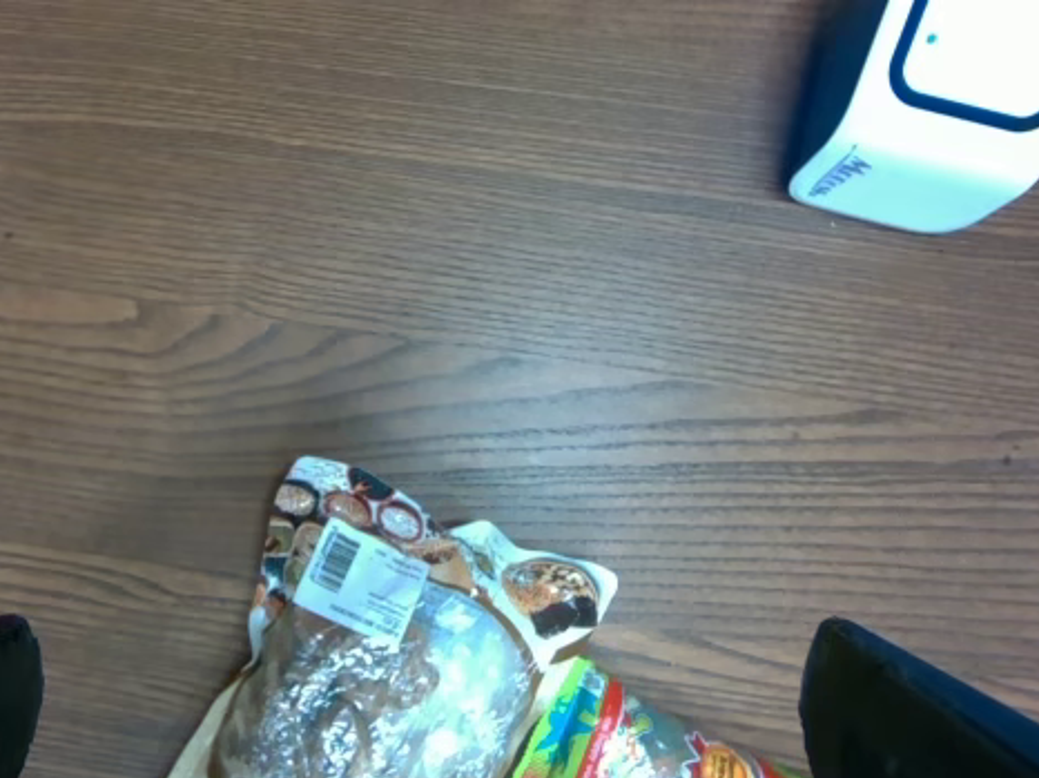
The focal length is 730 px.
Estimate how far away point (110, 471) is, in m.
0.344
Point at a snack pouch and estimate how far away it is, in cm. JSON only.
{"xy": [424, 623], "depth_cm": 30.3}
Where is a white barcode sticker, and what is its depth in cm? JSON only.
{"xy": [360, 587], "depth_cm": 30.5}
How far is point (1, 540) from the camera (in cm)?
34.0
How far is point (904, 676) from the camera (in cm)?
7.3
